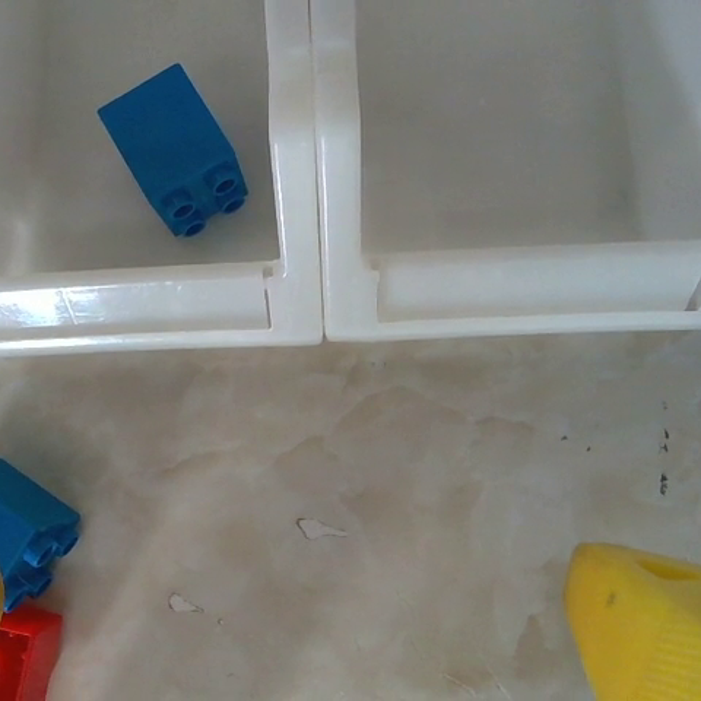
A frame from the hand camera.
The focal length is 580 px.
Suppose the image were accidentally flipped horizontally. Would the blue lego seen at (168, 138) then show up to the right or left of the red lego seen at (25, 650)?
a: right b: left
Answer: b: left
Sweeping your gaze down the frame from its upper edge, which would you notice first, the blue lego seen at (168, 138) or the red lego seen at (25, 650)?
a: the blue lego b: the red lego
Answer: a: the blue lego
If the blue lego seen at (168, 138) is struck on the side facing away from the red lego seen at (25, 650), which way does it get knocked from the camera's view, left or right?
a: right b: left
Answer: b: left
